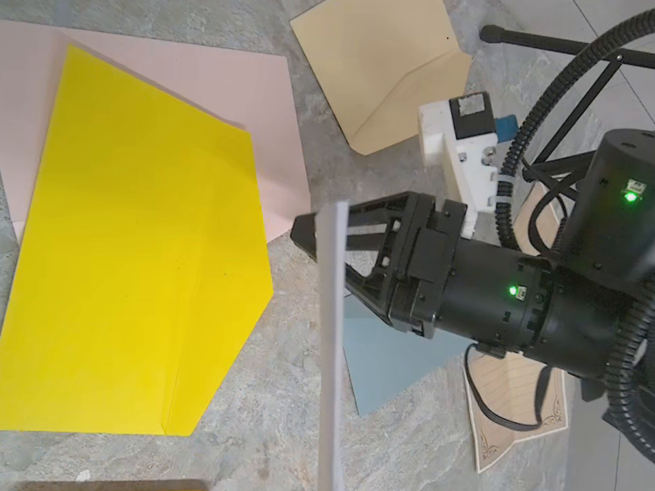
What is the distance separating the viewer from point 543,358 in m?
0.261

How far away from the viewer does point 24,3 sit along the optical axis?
0.291 metres

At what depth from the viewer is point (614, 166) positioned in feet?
0.799

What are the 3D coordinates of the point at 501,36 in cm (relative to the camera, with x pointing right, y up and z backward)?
(20.7, 22.8, -57.1)

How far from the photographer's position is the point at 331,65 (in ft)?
1.426

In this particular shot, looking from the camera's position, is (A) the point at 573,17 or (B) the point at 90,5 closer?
(B) the point at 90,5

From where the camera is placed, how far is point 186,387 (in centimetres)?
32.8

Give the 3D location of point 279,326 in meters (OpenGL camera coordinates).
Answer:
(-0.040, -0.066, -0.382)

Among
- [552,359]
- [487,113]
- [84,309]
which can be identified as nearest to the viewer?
[552,359]

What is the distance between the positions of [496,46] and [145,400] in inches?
22.09

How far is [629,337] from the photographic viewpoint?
23.0 cm

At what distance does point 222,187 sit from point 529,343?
0.237 metres

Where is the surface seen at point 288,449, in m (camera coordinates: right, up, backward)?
(-0.033, -0.164, -0.379)

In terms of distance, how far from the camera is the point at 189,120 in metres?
0.343

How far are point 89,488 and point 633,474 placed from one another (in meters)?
0.751

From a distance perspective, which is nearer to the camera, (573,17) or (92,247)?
(92,247)

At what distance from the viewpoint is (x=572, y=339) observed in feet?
0.838

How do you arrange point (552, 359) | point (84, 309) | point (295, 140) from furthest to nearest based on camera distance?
1. point (295, 140)
2. point (84, 309)
3. point (552, 359)

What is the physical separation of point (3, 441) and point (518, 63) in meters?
0.673

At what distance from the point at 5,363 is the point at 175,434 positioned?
11.5 centimetres

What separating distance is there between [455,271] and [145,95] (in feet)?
0.767

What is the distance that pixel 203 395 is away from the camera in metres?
0.335
